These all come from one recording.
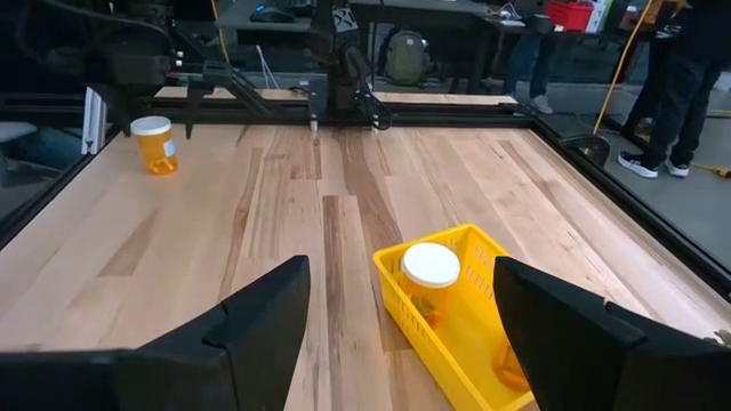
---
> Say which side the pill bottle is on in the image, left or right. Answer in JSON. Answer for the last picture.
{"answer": "left"}
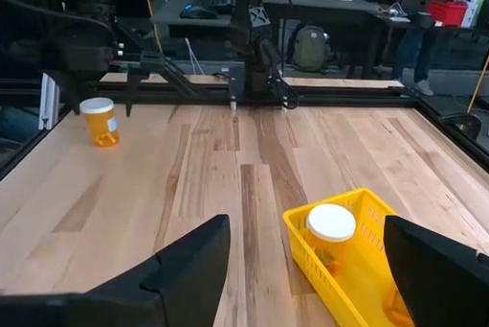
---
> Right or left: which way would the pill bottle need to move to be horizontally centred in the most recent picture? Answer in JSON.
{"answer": "right"}
